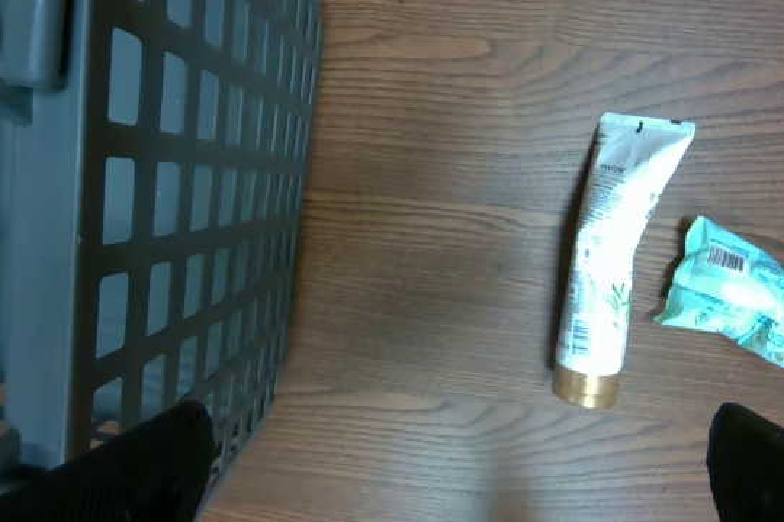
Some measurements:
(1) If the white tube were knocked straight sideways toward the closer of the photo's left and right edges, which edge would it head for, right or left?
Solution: right
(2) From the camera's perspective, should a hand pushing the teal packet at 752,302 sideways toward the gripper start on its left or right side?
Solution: right
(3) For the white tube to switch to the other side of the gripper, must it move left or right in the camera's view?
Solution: left
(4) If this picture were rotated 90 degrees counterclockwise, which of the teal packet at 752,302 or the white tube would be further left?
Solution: the white tube
